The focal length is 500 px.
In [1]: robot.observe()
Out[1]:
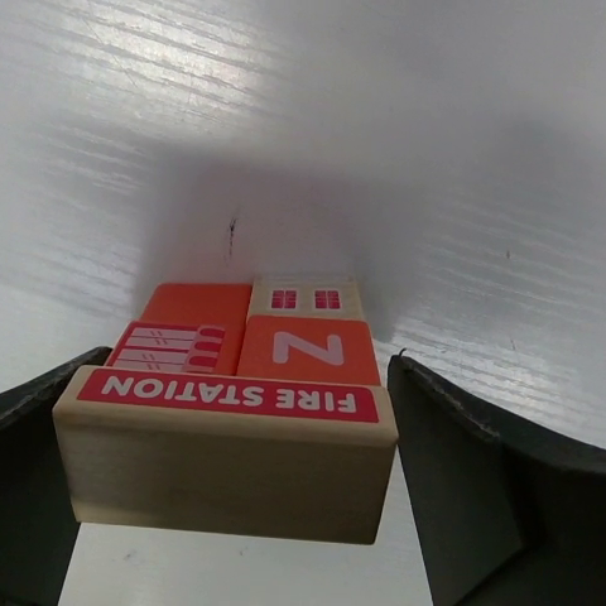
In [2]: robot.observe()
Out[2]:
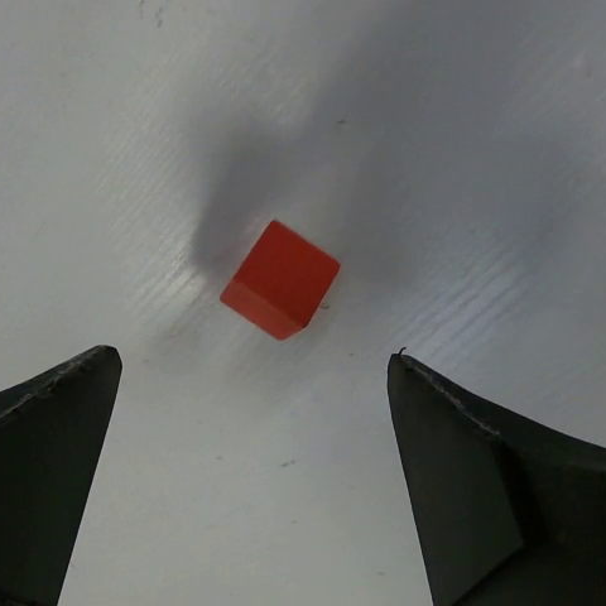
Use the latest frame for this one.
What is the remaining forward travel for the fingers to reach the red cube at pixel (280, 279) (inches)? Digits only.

1.4

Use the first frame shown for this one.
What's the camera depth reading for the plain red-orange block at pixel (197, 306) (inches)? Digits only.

5.4

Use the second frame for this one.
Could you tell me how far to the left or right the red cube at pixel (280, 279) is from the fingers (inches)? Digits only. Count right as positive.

0.4

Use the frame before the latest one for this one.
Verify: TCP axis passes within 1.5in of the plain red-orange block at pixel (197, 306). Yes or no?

yes

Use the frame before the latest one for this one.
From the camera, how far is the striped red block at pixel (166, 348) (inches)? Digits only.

4.6

